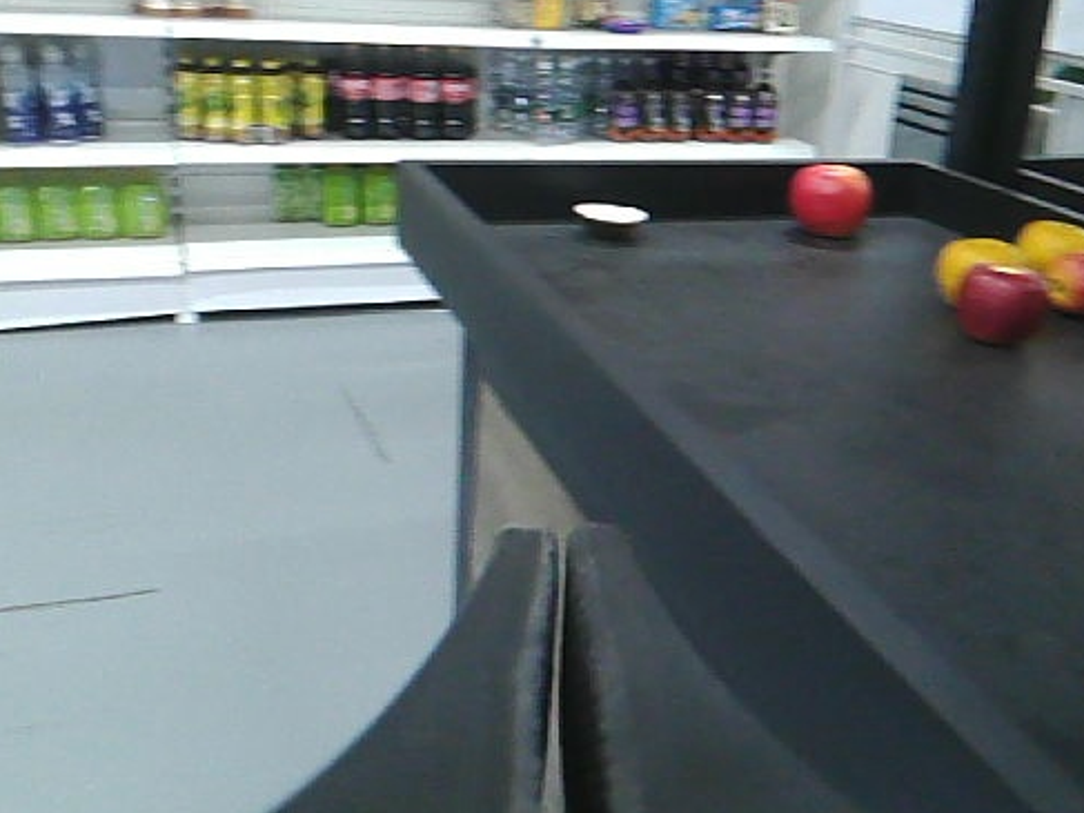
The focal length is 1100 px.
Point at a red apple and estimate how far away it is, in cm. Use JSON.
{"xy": [829, 194], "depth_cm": 131.9}
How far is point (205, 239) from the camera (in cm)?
299.9
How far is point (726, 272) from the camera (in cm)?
119.2
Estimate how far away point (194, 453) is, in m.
2.188
